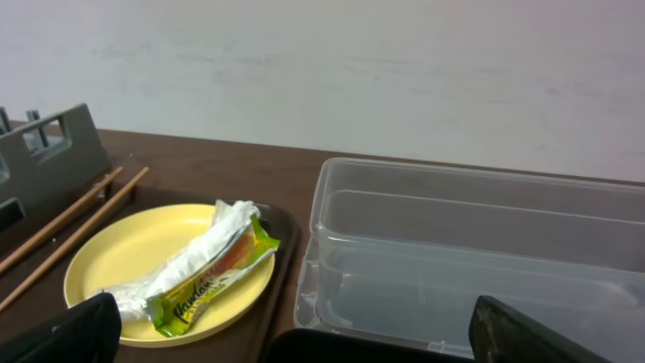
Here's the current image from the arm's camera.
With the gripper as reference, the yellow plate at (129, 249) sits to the left.
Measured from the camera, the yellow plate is 366mm away.
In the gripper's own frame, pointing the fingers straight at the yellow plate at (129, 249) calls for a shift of 167mm left and 130mm down.
